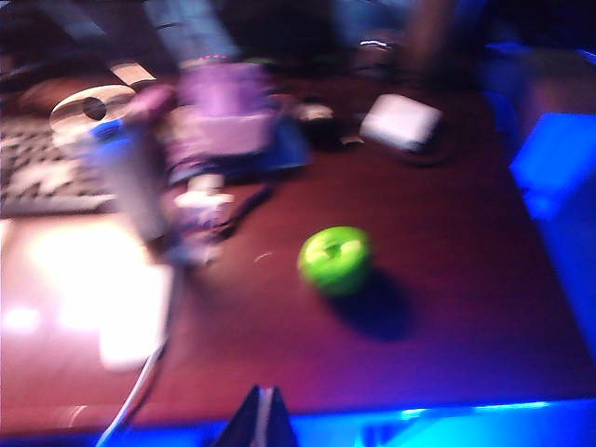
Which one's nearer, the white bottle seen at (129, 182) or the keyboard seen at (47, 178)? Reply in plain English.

The white bottle is in front.

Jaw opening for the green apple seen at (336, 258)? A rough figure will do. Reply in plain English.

Probably around 8 centimetres.

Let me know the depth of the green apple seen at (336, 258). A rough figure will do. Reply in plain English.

About 47 centimetres.

